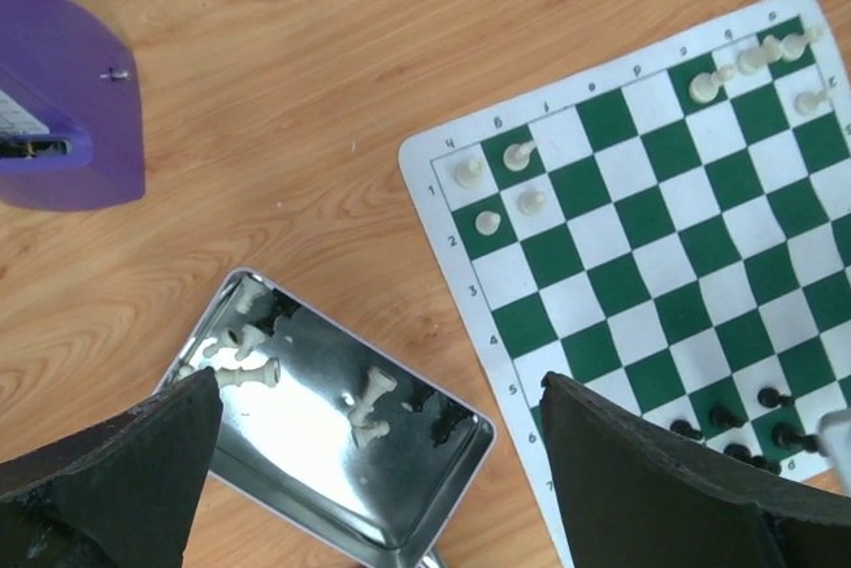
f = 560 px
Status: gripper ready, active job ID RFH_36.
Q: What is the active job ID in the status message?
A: The active job ID is RFH_36.
Q: real length of the open tin at (x=312, y=449)? [centimeters] No need to be exact.
A: ~20 cm
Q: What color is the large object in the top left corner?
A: The large object in the top left corner is purple.
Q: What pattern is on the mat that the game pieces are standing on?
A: A checkered pattern of squares
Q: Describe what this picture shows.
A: A gripper is above a wooden table with a green and white chess mat holding some pieces, a metal tray with more chess pieces in it, and part of a purple object.
